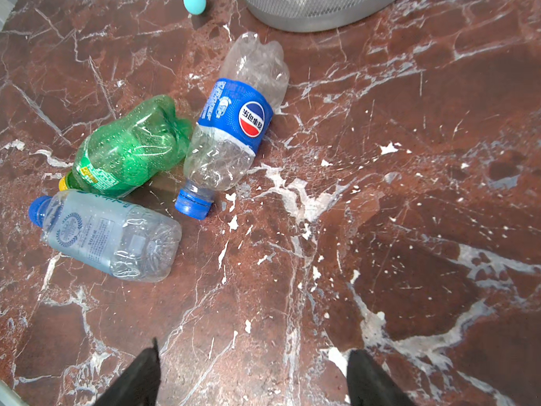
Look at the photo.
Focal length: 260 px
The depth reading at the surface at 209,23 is 32.2 cm.
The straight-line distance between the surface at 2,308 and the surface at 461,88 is 50.6 cm.
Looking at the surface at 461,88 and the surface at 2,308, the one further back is the surface at 2,308.
